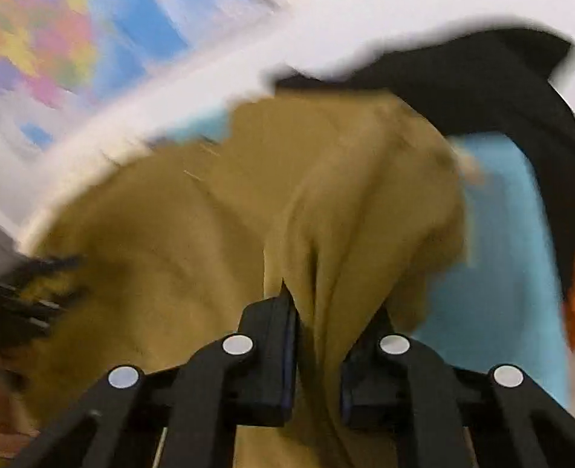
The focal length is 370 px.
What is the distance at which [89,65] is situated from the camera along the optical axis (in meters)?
0.591

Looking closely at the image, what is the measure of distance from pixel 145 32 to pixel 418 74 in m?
0.435

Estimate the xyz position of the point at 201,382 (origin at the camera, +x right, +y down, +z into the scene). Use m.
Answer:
(-0.017, 0.030, 0.070)

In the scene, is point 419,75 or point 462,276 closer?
point 462,276

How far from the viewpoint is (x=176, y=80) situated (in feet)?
1.901

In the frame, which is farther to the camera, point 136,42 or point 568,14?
point 136,42

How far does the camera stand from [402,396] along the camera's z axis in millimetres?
69

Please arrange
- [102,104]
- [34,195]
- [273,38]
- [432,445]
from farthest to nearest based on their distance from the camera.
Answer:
[34,195] → [102,104] → [273,38] → [432,445]

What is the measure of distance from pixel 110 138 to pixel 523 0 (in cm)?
80.4

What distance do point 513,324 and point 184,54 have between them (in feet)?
1.855

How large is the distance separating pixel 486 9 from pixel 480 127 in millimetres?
175

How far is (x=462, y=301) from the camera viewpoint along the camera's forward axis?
24.0 cm

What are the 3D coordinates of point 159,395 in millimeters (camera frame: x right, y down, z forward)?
(-27, 35, 72)

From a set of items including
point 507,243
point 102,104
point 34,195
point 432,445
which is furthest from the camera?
point 34,195

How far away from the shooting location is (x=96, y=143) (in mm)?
777

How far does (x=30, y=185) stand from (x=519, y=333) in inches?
53.51

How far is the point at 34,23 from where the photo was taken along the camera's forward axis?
0.524 metres

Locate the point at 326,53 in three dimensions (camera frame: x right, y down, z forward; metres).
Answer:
(0.052, -0.245, 0.470)

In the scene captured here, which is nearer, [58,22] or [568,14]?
[568,14]

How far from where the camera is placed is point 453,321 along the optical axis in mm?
236

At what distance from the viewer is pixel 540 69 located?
1.003 feet

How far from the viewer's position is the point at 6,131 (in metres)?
0.859

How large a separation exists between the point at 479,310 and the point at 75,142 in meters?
0.905
